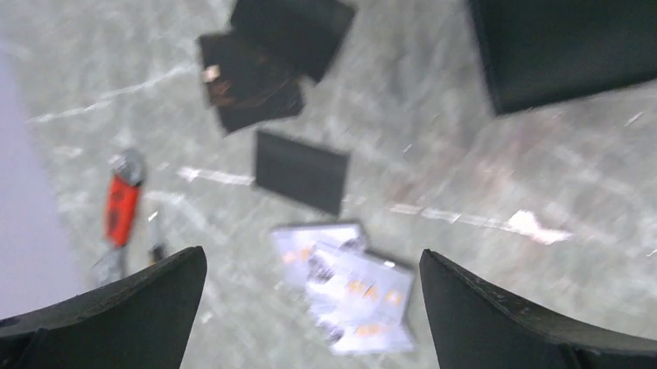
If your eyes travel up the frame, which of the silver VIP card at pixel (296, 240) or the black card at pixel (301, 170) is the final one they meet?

the black card

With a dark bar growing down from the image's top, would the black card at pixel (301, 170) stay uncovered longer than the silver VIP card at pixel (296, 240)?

no

